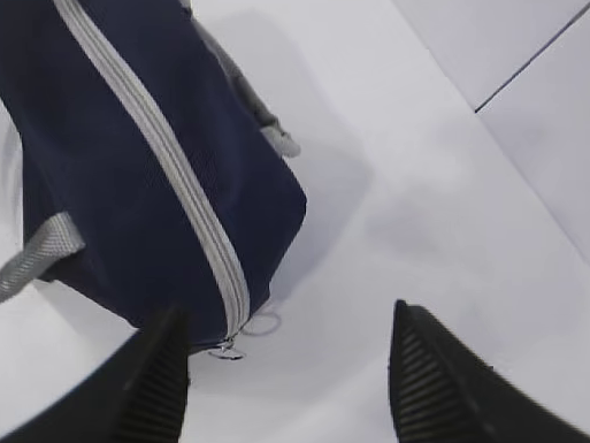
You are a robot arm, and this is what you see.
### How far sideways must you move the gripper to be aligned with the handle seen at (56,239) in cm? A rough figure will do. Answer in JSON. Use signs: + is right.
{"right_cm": -10}

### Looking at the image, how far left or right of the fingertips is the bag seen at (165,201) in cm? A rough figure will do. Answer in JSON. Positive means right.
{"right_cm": -6}

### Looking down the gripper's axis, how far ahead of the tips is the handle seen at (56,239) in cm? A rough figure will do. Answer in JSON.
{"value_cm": 14}

